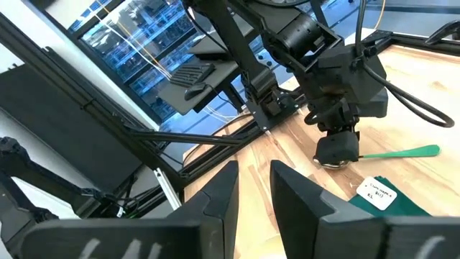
Q1. Distance the end effector must still advance to draw even with the white tag located at (372, 191)? I need it in centimeters. Round it.
A1. 23cm

Q2. How far forward until the jaws are level with the green handle located at (430, 150)? I need it in centimeters. Round it.
A2. 26cm

Q3. Which way, up or down in its own camera frame, should the end effector shift to point directly at the white tag located at (372, 191)?
A3. Down

Q4. Is the white tag located at (372, 191) left or right of the robot hand?
A4. Right

Q5. what sideways move puts the gripper in line with the green handle located at (430, 150)? I need it in centimeters. Round it.
A5. Right by 32cm

